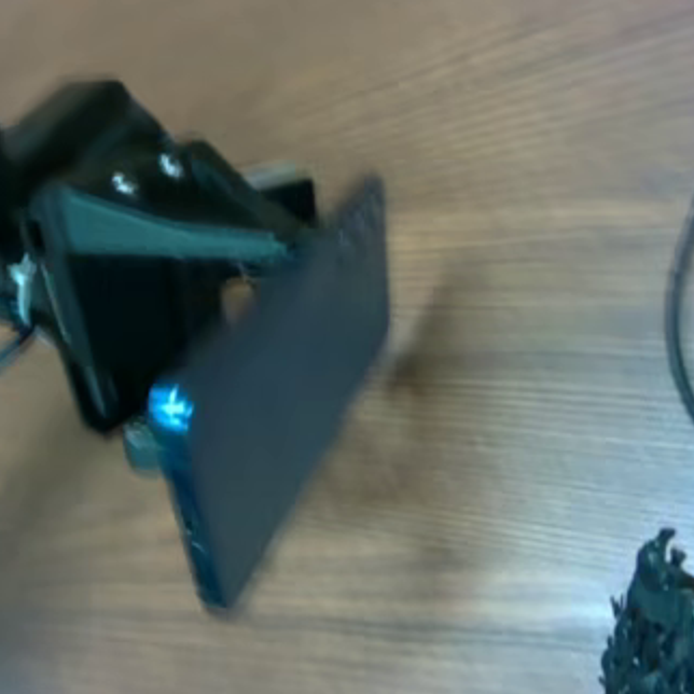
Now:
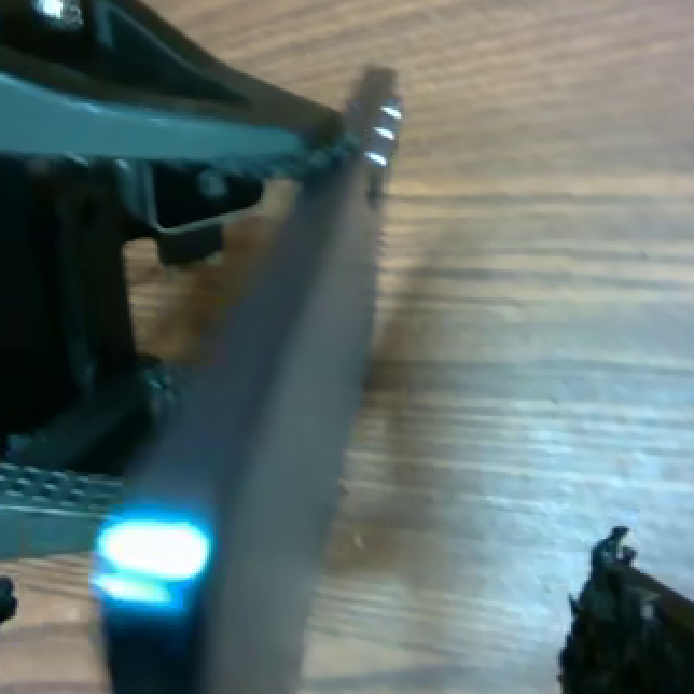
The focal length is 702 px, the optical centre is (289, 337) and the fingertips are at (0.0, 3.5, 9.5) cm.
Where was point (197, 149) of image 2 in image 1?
[232, 253]
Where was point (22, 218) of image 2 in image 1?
[160, 272]
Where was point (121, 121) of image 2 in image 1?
[197, 240]
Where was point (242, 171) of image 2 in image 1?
[250, 256]
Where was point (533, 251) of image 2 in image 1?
[526, 269]
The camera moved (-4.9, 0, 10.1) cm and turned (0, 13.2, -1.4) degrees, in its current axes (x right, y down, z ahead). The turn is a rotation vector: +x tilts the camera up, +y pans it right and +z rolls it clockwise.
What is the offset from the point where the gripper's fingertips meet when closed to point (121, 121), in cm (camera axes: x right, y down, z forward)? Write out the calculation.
Match in image 1: (197, 240)
Lens distortion: small
With the camera's turn undone = (197, 240) rotated by (0, -13.2, 1.4) degrees = (27, 230)
Parallax in y = 230 - 121 = 109 px
Pixels from centre = 230 - 337 = -107 px
Depth = (focal length × move down - pixels from centre × move ahead) / parallax = (702 × 0 - (-107) × 10.1) / 109 = (0 - (-1080.7)) / 109 = 1080.7 / 109 = 9.9 cm
Right of the camera = (x - centre x) × depth / focal length = (121 - 289) × 9.9 / 702 = -2.4 cm
Down from the camera = (y - centre y) × depth / focal length = (121 - 337) × 9.9 / 702 = -3.0 cm
Offset = (right, down, depth) - fingertips = (-2.4, -3.0, 9.9) - (0.0, 3.5, 9.5) = (-2.4, -6.5, 0.4) cm
Would closing now pinch that exact spot? no
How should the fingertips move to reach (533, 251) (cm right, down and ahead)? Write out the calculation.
Match in image 1: (526, 269)
Lens distortion: small
With the camera's turn undone = (526, 269) rotated by (0, -13.2, 1.4) degrees = (358, 276)
Parallax in x = 358 - 533 = -175 px
Pixels from centre = 358 - 289 = 69 px
Depth = (focal length × move right - pixels from centre × move ahead) / parallax = (702 × (-4.9) - 69 × 10.1) / (-175) = (-3439.8 - 696.9) / (-175) = -4136.7 / (-175) = 23.6 cm
Right of the camera = (x - centre x) × depth / focal length = (533 - 289) × 23.6 / 702 = 8.2 cm
Down from the camera = (y - centre y) × depth / focal length = (251 - 337) × 23.6 / 702 = -2.9 cm
Offset = (right, down, depth) - fingertips = (8.2, -2.9, 23.6) - (0.0, 3.5, 9.5) = (8.2, -6.4, 14.1) cm
Would closing now pinch that exact spot? no
